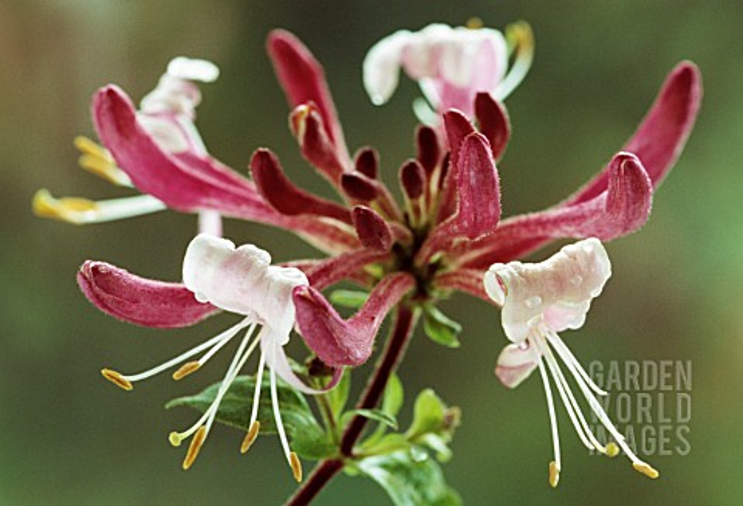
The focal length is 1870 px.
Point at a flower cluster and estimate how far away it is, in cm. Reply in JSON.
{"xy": [369, 223], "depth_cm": 20.2}
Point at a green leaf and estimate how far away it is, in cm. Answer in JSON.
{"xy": [287, 406], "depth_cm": 21.3}
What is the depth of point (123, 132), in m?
0.22
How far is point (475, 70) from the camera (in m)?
0.23
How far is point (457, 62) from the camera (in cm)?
23.3
